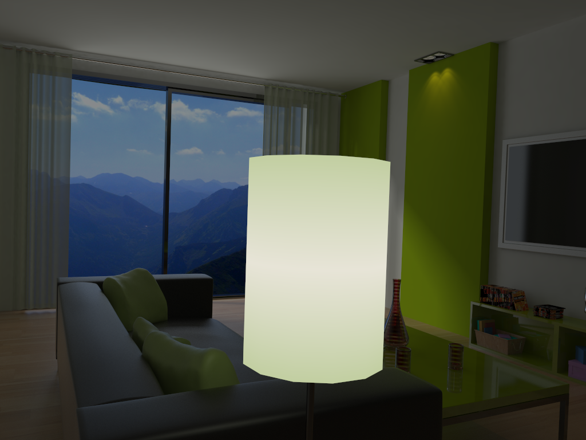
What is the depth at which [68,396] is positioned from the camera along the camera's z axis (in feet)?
5.48

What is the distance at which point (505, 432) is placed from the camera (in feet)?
8.72

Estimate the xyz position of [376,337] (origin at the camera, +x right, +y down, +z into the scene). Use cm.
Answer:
(15, 22, 94)

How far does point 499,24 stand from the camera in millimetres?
4033

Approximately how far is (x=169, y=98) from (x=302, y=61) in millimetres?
1592

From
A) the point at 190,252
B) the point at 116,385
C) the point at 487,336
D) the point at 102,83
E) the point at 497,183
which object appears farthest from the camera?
the point at 190,252

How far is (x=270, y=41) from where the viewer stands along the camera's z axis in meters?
4.63

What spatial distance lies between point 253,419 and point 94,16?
12.8 feet

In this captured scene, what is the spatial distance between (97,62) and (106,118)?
6.38 metres

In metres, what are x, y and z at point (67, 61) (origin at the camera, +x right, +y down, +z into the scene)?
(-2.27, -1.60, 5.11)

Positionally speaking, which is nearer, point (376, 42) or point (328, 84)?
point (376, 42)

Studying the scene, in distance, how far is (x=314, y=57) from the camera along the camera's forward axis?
5090mm

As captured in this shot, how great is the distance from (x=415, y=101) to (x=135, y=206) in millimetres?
7994

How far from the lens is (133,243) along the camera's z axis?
38.0ft

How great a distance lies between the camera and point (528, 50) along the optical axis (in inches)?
166

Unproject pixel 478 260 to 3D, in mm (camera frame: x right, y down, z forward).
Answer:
(1651, 360, 4527)

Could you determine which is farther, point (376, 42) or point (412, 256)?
point (412, 256)

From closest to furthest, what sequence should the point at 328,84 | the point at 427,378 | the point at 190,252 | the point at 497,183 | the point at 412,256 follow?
the point at 427,378 < the point at 497,183 < the point at 412,256 < the point at 328,84 < the point at 190,252

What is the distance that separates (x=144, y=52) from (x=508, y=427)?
4.53 metres

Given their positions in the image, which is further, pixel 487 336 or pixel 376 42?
pixel 376 42

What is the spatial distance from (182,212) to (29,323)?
24.5 ft

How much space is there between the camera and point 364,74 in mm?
5691

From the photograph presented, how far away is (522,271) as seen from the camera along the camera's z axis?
423 centimetres
